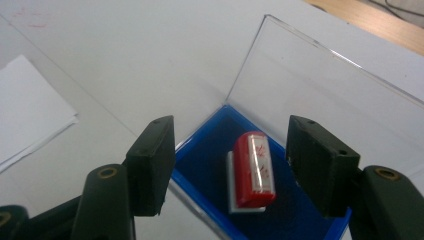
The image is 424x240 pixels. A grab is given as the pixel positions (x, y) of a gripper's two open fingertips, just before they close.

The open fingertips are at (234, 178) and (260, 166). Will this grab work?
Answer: No

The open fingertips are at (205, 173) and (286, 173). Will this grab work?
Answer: Yes

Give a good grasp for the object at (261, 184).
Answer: [[215, 173], [277, 173]]

